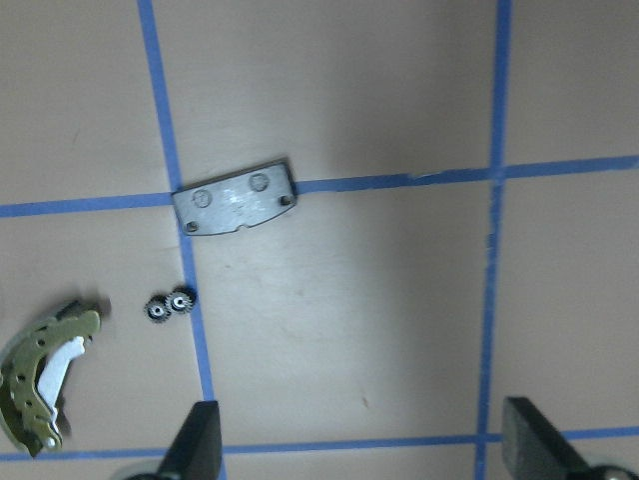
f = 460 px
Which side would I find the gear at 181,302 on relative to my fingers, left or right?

Left.

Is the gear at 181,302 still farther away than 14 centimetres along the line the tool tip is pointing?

Yes.

